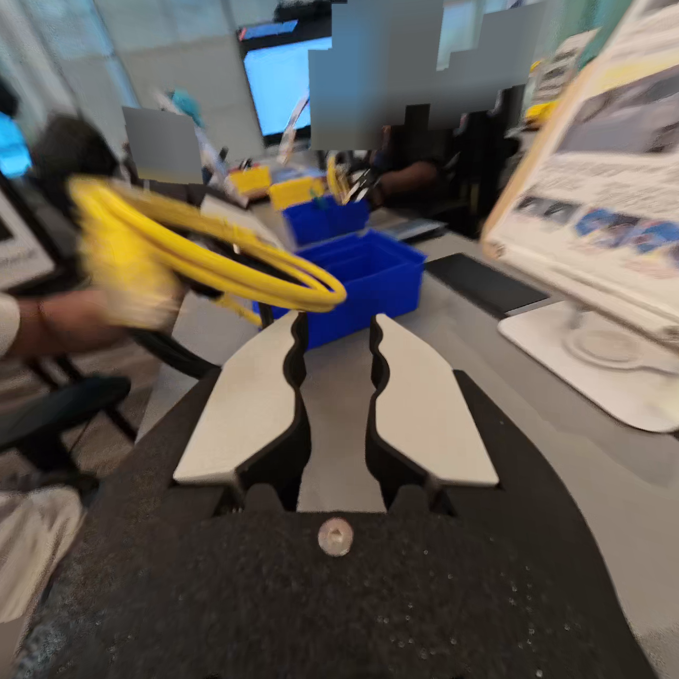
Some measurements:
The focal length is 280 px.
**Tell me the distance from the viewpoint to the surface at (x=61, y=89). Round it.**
3.4 m

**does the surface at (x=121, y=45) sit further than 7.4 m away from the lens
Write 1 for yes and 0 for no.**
0

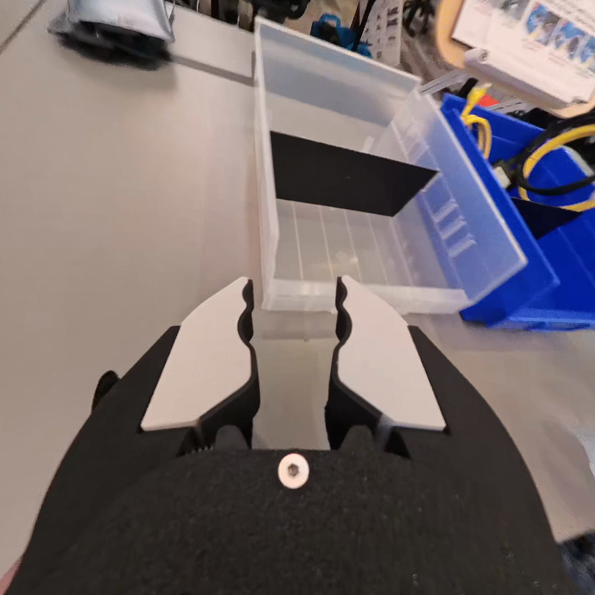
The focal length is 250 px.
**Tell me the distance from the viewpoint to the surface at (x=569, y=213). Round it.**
0.3 m

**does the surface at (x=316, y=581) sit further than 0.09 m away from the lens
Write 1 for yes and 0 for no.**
0

